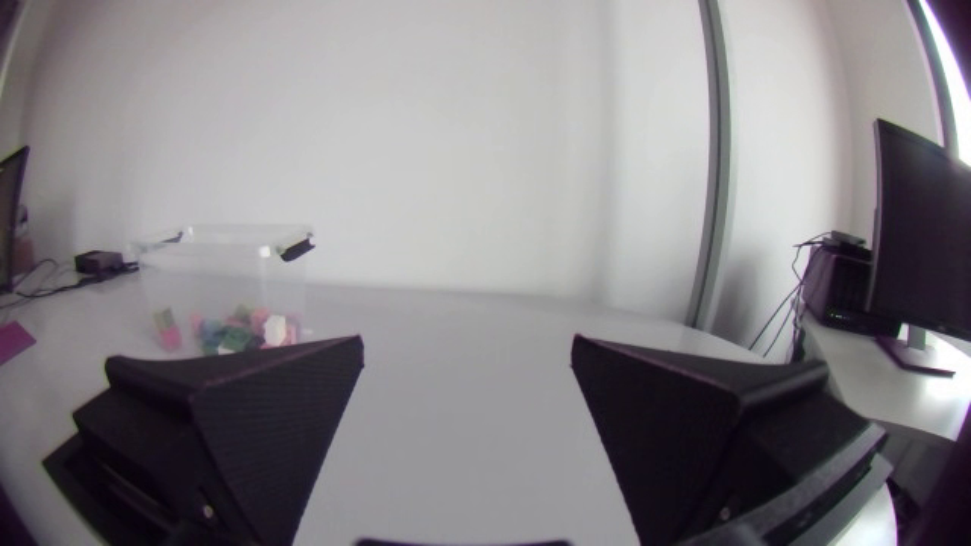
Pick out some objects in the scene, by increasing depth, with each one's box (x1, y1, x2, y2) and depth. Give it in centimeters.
1. clear plastic box: [132, 224, 313, 355], 35.2 cm
2. colored block: [199, 318, 225, 340], 37.2 cm
3. colored block: [250, 308, 270, 337], 37.8 cm
4. colored block: [220, 328, 252, 352], 38.1 cm
5. colored block: [264, 315, 287, 346], 39.9 cm

